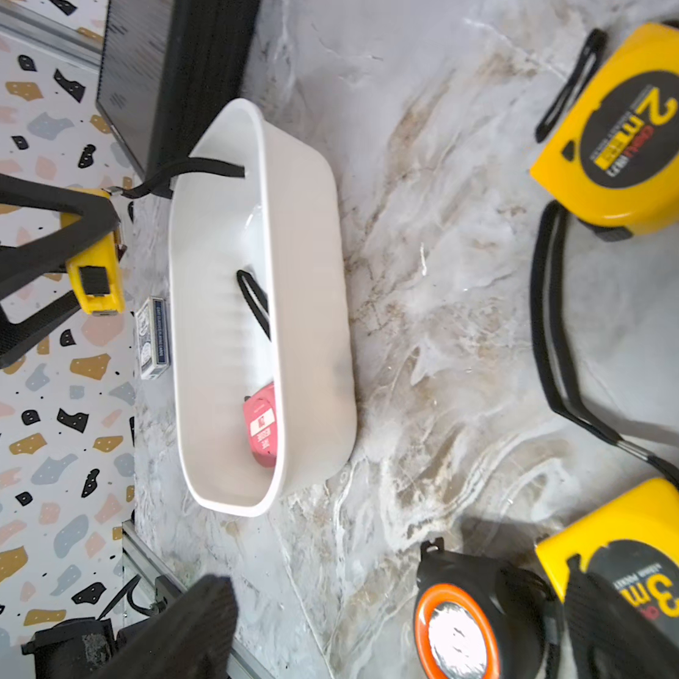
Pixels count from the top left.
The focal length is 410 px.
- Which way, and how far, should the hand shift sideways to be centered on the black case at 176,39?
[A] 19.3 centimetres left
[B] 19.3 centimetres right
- A
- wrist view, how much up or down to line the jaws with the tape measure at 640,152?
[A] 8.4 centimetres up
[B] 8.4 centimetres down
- A
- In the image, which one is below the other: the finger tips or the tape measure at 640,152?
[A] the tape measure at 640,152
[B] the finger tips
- B
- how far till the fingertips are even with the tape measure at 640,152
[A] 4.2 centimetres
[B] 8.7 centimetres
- B
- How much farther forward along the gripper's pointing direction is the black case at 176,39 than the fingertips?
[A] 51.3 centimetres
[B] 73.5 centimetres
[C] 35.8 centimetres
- C
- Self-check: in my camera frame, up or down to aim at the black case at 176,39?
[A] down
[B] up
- B
